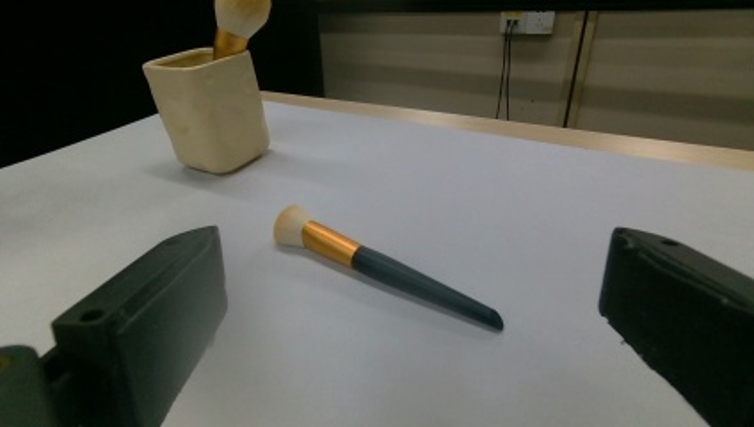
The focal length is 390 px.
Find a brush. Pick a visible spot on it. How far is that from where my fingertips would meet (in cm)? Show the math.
Where the fingertips would meet: pixel (407, 235), depth ≈ 11.2 cm
Brush: pixel (299, 232), depth ≈ 27.4 cm
Forward = object depth − fingertip depth = 27.4 − 11.2 = 16.2 cm
Right of the fingertips ≈ -6.3 cm
Down from the fingertips ≈ 0.7 cm
Straight-line distance = √(forward² + right² + down²) = √(16.2² + (-6.3)² + 0.7²) = 17.4 cm
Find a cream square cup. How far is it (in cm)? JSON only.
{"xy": [205, 89], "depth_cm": 34.5}
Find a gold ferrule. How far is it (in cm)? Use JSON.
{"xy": [322, 241], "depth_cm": 26.5}
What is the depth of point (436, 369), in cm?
19.5
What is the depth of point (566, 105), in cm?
137.0
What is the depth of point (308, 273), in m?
0.26
